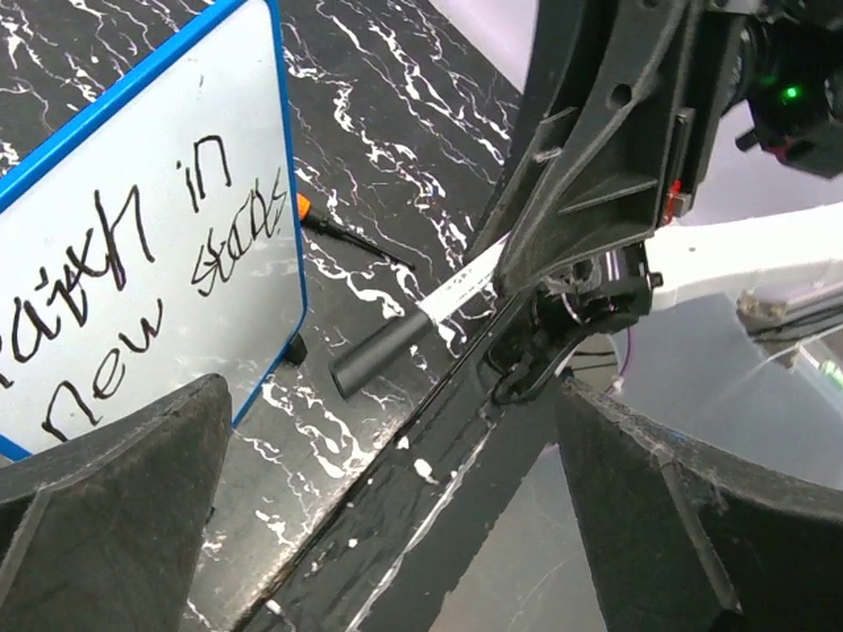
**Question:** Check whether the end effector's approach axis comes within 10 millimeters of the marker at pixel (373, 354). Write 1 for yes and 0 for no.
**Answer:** 0

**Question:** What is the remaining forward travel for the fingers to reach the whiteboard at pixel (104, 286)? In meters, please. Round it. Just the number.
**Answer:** 0.08

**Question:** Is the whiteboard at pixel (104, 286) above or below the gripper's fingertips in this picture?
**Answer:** above

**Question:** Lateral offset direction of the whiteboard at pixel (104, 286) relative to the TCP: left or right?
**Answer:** left

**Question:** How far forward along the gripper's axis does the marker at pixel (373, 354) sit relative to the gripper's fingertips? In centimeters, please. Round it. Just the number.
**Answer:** 3

